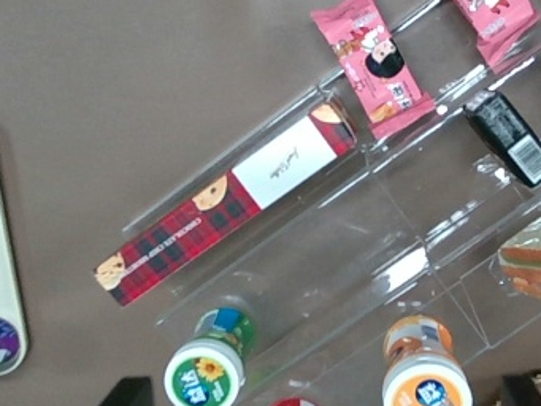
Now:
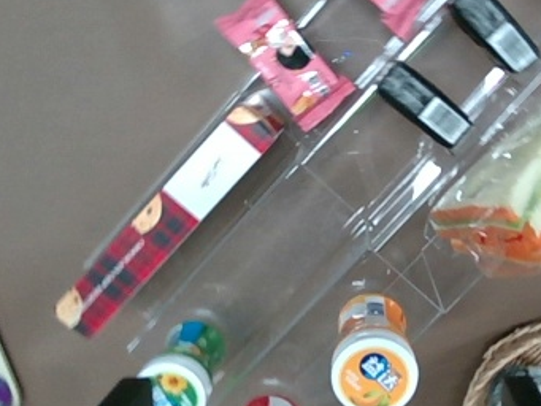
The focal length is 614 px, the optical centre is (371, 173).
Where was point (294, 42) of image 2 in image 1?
[386, 49]
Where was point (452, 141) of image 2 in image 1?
[535, 181]
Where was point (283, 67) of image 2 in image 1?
[370, 72]
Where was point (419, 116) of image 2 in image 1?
[508, 150]
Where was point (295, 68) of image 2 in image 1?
[383, 76]
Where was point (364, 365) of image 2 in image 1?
[420, 390]
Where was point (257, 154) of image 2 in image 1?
[333, 155]
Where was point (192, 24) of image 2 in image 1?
[281, 11]
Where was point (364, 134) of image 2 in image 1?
[431, 153]
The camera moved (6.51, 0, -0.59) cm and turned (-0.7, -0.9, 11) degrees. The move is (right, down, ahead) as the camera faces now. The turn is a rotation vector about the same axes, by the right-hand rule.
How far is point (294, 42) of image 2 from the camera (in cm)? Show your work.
Match in image 1: (386, 49)
Lens distortion: small
Without the rotation = (386, 49) rotated by (0.7, 0.9, -11) degrees = (371, 40)
Disparity in x = 371 - 294 = 77 px
Pixels from centre = 371 - 371 = 0 px
Depth = (focal length * move right - pixels from centre * move ahead) / disparity = (614 * 6.51 - 0 * (-0.59)) / 77 = (3997.14 - 0) / 77 = 3997.14 / 77 = 51.9 cm
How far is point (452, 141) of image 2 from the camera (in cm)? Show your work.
Match in image 1: (535, 181)
Lens distortion: small
Without the rotation = (535, 181) rotated by (0.7, 0.9, -11) degrees = (543, 141)
Disparity in x = 543 - 452 = 91 px
Pixels from centre = 543 - 371 = 172 px
Depth = (focal length * move right - pixels from centre * move ahead) / disparity = (614 * 6.51 - 172 * (-0.59)) / 91 = (3997.14 - (-101.48)) / 91 = 4098.62 / 91 = 45.0 cm
